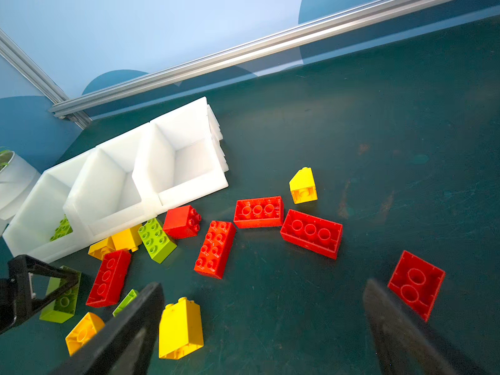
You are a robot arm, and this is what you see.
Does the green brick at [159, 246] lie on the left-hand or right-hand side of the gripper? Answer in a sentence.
To reach the green brick at [159, 246], the hand has to go left.
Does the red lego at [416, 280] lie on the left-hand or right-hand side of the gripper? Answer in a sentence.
To reach the red lego at [416, 280], the hand has to go right.
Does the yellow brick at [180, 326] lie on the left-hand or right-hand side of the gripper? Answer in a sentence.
To reach the yellow brick at [180, 326], the hand has to go left.
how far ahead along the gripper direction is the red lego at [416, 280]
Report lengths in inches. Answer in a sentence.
The approach depth from the fingertips to the red lego at [416, 280] is about 2.6 in.
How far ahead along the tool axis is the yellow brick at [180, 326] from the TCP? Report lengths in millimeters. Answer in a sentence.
Depth-wise, along the approach, the yellow brick at [180, 326] lies in front of the fingers by 65 mm.
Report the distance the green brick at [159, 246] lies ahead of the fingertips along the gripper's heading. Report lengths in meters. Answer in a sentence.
The fingertips would draw even with the green brick at [159, 246] after a forward move of 0.164 m.
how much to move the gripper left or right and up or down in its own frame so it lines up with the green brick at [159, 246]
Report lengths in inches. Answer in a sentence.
To line the gripper up with the green brick at [159, 246] in its own frame, it should move 5.3 in to the left and 5.3 in down.
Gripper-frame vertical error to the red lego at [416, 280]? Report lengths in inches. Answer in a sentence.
For the arm to point straight at the red lego at [416, 280], its up/down shift in gripper coordinates is 3.2 in down.
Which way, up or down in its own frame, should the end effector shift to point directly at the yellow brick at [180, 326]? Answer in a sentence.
In the end effector's frame, pointing straight at the yellow brick at [180, 326] requires the gripper to move down.
